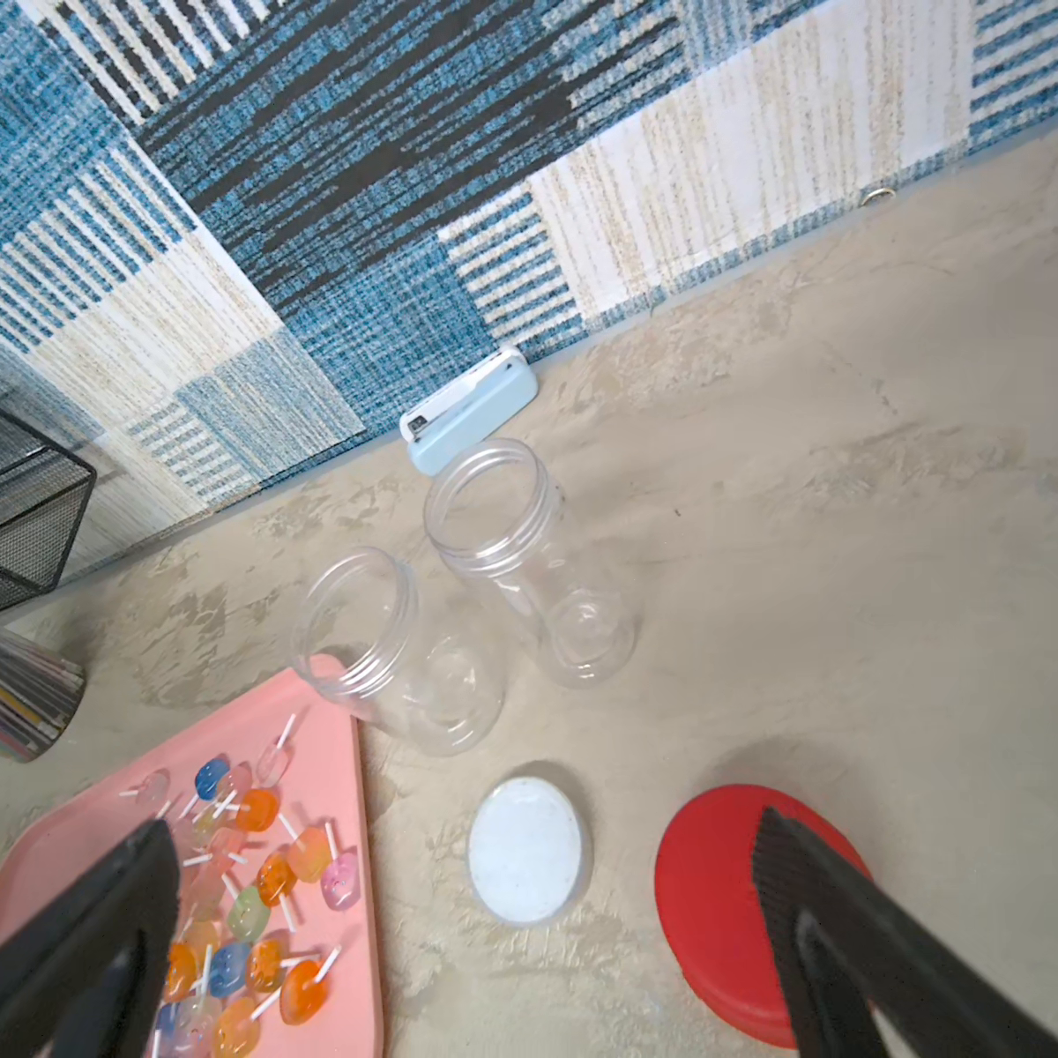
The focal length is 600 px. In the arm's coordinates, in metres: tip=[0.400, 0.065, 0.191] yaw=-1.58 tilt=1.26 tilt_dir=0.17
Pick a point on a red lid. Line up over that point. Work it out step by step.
Red lid: pixel (723, 905)
Where the gripper would land: (694, 992)
Error right in the picture ~ 0.015 m
Error up in the picture ~ 0.020 m
Picture right, in the arm's axes = (cos(yaw), sin(yaw)) = (cos(-1.58), sin(-1.58)) = (-0.009, -1.000)
Picture up, in the arm's axes = (-sin(yaw), cos(yaw)) = (1.000, -0.009)
Move = error right * picture right + error up * picture up = 0.015 * (-0.009, -1.000) + 0.020 * (1.000, -0.009) = (0.020, -0.015) m
Target = tip + move = (0.400, 0.065) + (0.020, -0.015) = (0.420, 0.050) m
Distance to move = sqrt(0.020**2 + (-0.015)**2) = 0.025 m
Lined up before the move (within 0.02 m)? 0.025 >= 0.02, so no
